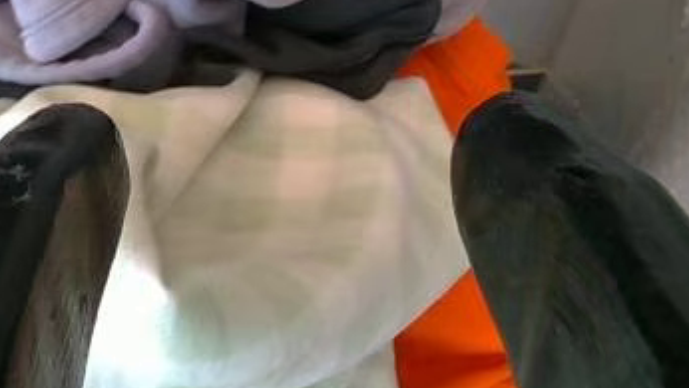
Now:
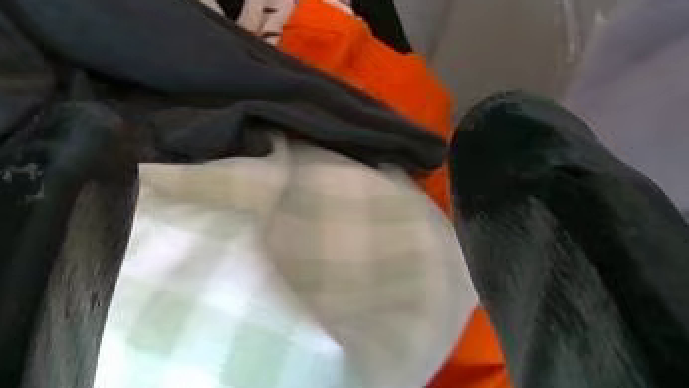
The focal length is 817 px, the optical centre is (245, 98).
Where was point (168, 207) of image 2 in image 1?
hidden
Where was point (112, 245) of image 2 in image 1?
on the gripper
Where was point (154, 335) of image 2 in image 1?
hidden
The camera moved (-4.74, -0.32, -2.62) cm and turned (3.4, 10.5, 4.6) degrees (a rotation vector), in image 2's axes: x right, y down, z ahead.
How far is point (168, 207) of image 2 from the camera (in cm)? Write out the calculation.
Match in image 1: hidden, so can't triangulate
Estimated depth ≈ 18.2 cm
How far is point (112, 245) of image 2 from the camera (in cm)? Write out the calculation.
Match in image 1: it moves with the camera, so can't triangulate
Estimated depth ≈ 9.5 cm
